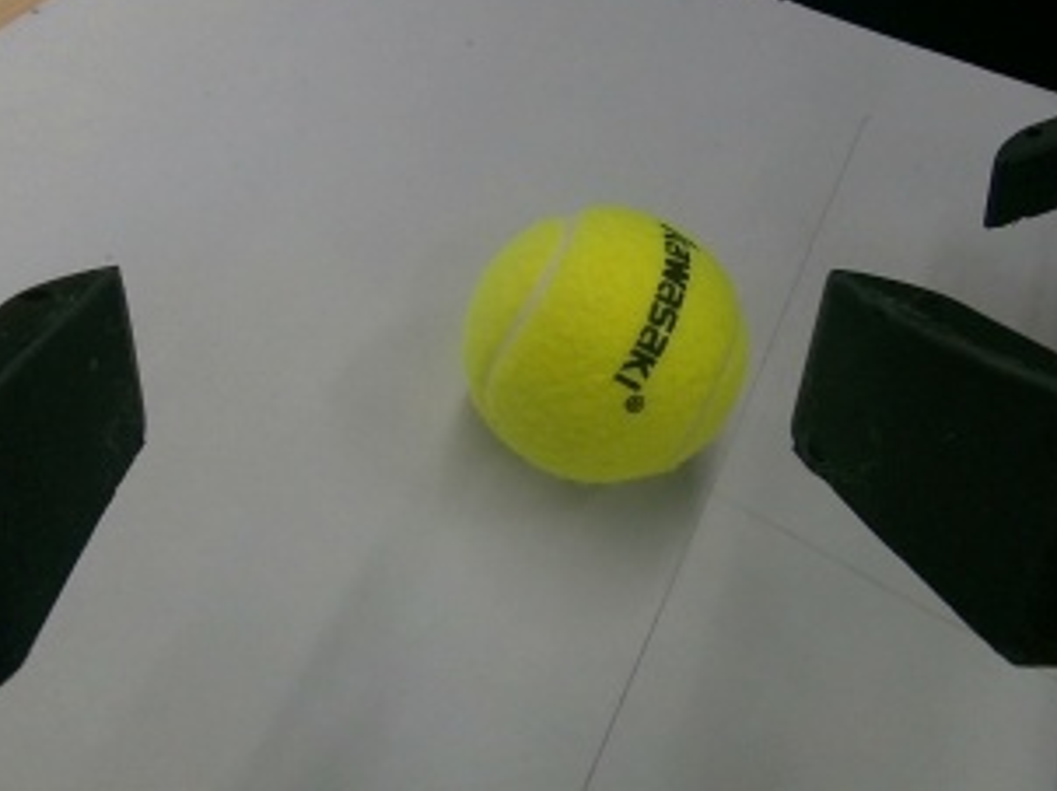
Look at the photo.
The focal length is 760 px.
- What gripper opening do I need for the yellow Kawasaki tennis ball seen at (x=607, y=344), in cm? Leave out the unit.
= 6.2
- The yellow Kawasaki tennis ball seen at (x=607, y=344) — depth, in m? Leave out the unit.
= 0.157
